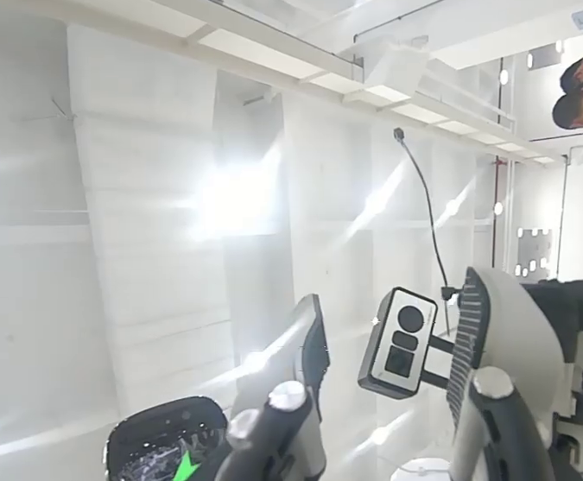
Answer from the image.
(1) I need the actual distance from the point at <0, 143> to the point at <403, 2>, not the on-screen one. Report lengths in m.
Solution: Somewhere around 4.967 m.
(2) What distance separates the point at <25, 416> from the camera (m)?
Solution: I'd say 4.606 m.
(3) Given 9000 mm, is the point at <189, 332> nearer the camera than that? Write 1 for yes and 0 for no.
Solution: 1
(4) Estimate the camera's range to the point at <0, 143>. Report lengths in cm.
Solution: Roughly 456.9 cm from the viewpoint.
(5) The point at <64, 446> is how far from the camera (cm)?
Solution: 476.5 cm.
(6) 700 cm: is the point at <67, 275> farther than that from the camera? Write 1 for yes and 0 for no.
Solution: 0
